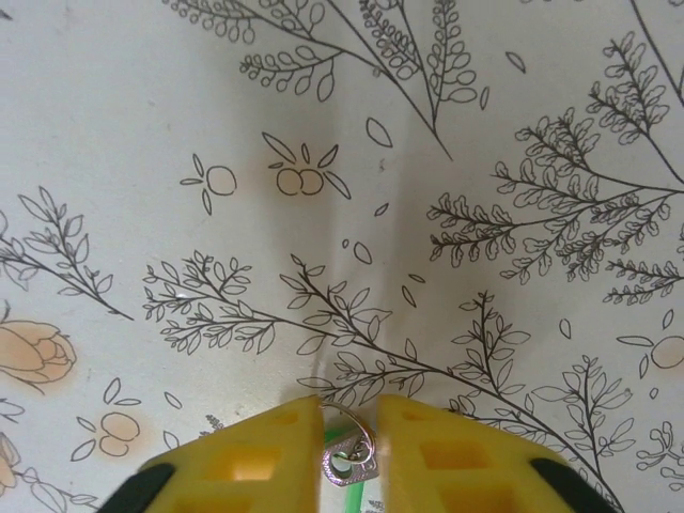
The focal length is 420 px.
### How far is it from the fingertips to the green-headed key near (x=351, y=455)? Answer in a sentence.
The straight-line distance between the gripper tips and the green-headed key near (x=351, y=455) is 1.6cm.

